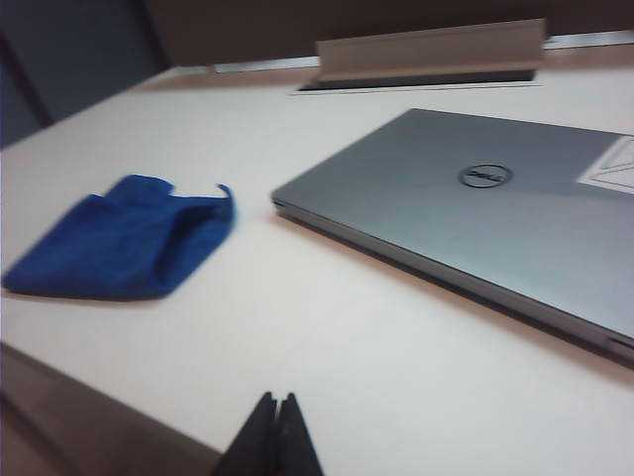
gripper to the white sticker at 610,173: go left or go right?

right

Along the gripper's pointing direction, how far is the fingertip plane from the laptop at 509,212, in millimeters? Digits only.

227

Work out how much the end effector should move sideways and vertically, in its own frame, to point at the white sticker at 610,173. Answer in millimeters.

right: 221 and down: 56

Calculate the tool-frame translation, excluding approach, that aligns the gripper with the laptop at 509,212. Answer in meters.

right: 0.14 and down: 0.07

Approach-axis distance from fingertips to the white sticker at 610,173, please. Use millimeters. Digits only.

259

